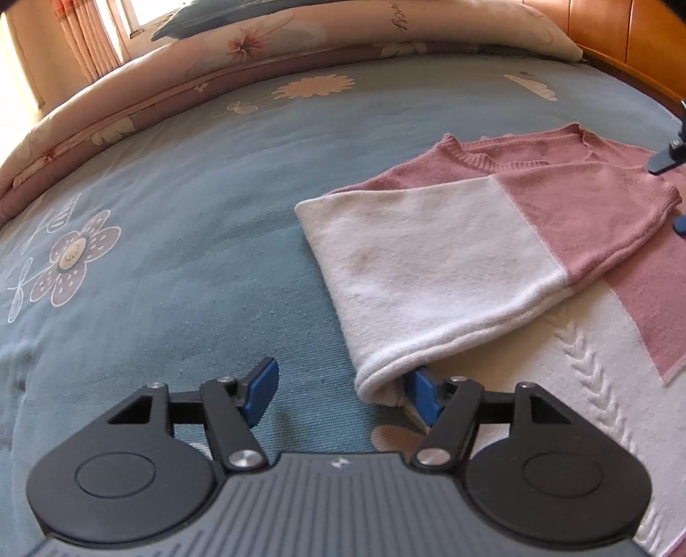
range delta the blue bed at pixel (172, 214) minus the spot at (383, 201) - 0.062 m.
less depth (the spot at (341, 127) vs the spot at (518, 162)) - The spot at (518, 162).
the spot at (494, 271) depth - 0.178 m.
camera-to-spot at (155, 277) distance - 0.235 m.
distance from camera to the spot at (273, 265) - 0.219 m.
the spot at (454, 168) range from camera - 0.250 m.
d(the blue bed at pixel (172, 214), the spot at (518, 162)) - 0.346 m.
